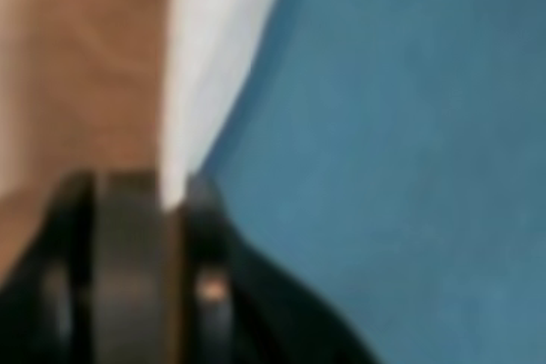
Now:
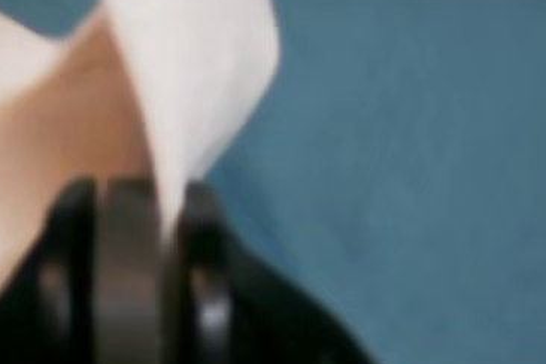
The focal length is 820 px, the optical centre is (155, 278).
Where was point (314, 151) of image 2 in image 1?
[358, 193]
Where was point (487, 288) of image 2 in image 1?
out of view
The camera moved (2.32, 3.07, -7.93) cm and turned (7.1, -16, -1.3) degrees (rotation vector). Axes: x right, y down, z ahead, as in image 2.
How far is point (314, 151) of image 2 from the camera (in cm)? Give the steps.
In image 1: (358, 193)
Lens distortion: small
Without the rotation = (358, 193) rotated by (-7.1, 16, 1.3) degrees = (626, 300)
Disparity in x = 626 - 314 = 312 px
Pixels from centre = 626 - 155 = 471 px
Depth = (focal length * move right - pixels from centre * move ahead) / disparity = (820 * 2.32 - 471 * (-7.93)) / 312 = (1902.4 - (-3735.03)) / 312 = 5637.43 / 312 = 18.1 cm
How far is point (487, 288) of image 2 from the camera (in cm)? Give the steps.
In image 1: out of view, so can't triangulate
Estimated depth: about 16.5 cm
